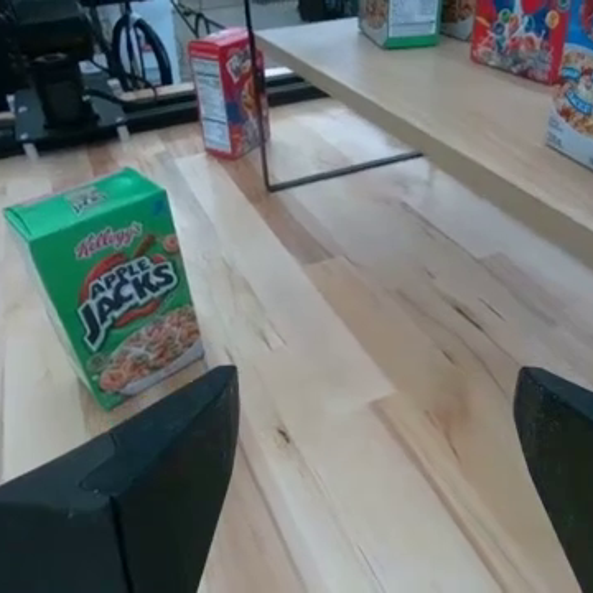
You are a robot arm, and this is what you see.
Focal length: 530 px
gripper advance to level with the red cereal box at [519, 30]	25.7 centimeters
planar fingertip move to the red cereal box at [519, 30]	Right: 10.1 centimeters and up: 9.6 centimeters
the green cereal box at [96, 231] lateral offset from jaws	Left: 12.8 centimeters
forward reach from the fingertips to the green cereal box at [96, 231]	16.3 centimeters
